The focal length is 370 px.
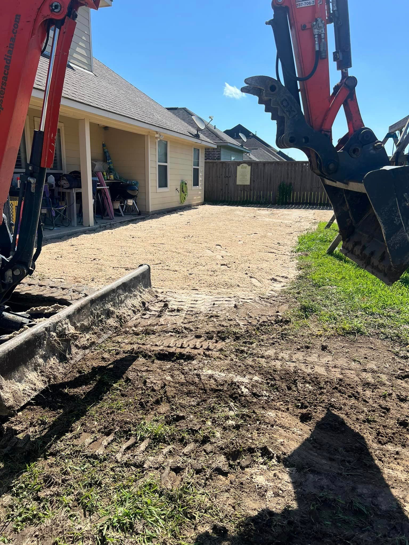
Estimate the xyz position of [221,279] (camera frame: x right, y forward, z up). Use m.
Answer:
(0.27, 5.63, -0.10)

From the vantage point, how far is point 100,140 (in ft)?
42.7

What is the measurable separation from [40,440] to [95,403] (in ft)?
1.43

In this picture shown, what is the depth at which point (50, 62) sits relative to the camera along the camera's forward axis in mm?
2719

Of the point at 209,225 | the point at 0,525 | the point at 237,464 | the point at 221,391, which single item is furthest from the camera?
the point at 209,225

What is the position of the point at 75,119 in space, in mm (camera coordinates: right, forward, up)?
(-3820, 10891, 4520)

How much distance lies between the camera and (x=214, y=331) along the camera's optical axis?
3.79 m

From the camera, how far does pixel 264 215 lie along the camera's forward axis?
1450cm

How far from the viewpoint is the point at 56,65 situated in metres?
2.75

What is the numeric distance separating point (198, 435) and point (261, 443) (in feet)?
1.27

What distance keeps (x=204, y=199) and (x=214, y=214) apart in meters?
7.06

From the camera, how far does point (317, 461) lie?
212cm

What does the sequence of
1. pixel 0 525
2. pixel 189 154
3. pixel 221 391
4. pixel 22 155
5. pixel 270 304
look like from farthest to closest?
pixel 189 154 → pixel 22 155 → pixel 270 304 → pixel 221 391 → pixel 0 525

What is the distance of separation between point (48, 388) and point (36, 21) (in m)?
2.53

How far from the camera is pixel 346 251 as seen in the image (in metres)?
3.17

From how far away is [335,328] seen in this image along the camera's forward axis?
3.88 m

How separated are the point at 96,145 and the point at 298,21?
11.1 m

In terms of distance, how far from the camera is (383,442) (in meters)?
2.28

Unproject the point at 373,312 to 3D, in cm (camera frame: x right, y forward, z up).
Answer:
(197, 428, -46)

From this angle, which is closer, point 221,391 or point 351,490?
point 351,490

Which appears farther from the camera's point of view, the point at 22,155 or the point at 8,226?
the point at 22,155

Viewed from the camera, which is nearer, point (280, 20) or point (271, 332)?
point (280, 20)

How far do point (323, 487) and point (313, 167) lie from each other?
7.69 ft
